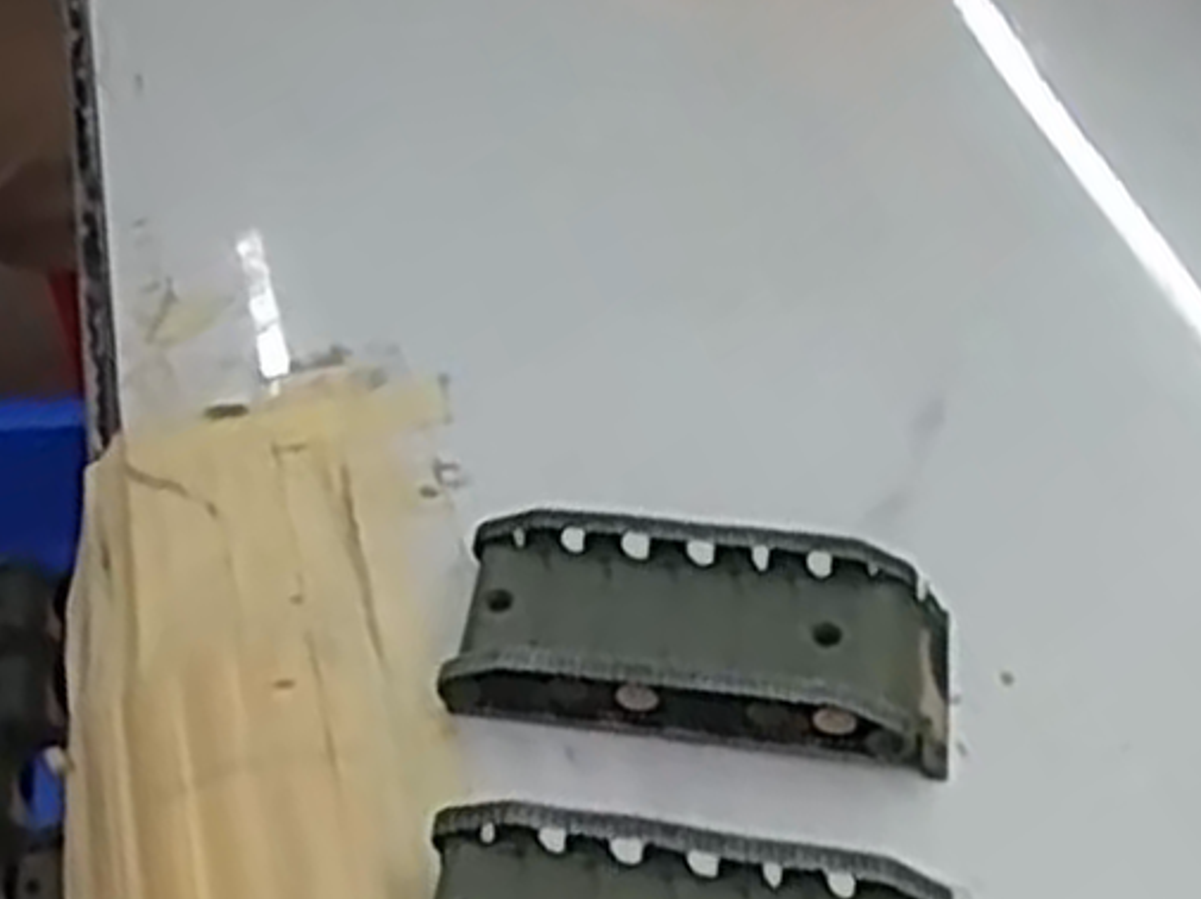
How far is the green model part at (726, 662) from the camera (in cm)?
37.0
